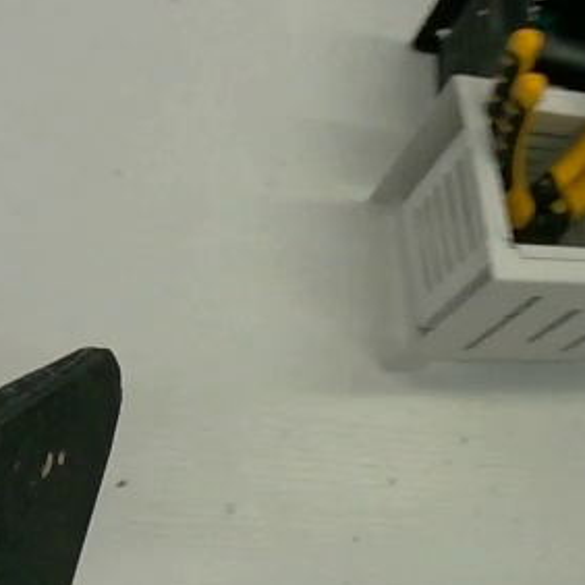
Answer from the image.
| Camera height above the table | 40.0 cm |
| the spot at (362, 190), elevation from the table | 0.0 cm |
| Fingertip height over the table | 26.5 cm |
